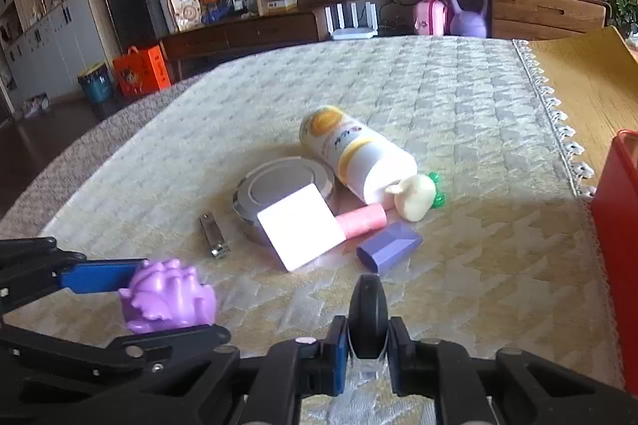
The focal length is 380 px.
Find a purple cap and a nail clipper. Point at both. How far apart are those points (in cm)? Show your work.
Purple cap: pixel (389, 246), depth ≈ 22.1 cm
Nail clipper: pixel (214, 236), depth ≈ 25.5 cm
Offset across the image ≈ 12.5 cm
Depth offset = 25.5 - 22.1 = 3.4 cm
Distance = √(offset across the image² + depth offset²) = √(12.5² + 3.4²) = 13.0 cm
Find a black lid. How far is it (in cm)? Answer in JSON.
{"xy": [368, 319], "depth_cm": 12.1}
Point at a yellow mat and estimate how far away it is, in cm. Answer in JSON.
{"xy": [593, 91], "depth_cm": 39.9}
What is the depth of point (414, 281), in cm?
21.8
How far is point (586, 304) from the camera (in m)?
0.19
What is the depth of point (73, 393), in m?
0.08
